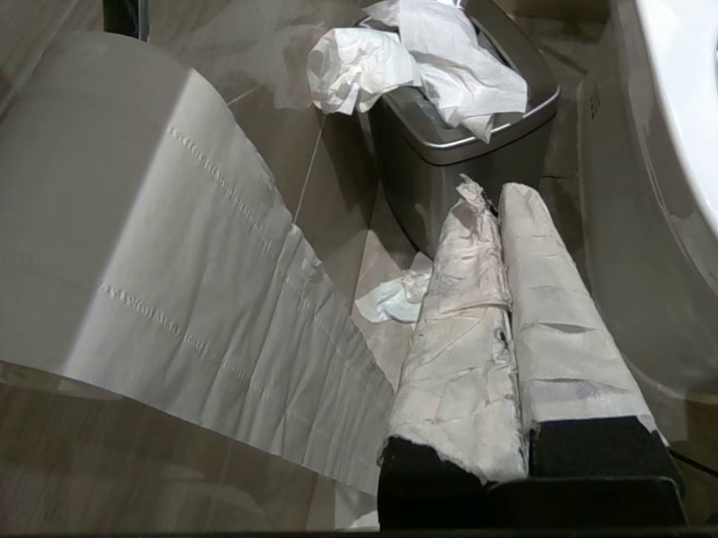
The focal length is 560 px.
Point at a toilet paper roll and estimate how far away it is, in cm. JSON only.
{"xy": [65, 203], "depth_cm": 15.0}
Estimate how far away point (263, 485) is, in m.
0.497
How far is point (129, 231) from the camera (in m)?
0.158
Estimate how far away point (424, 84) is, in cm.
60.8
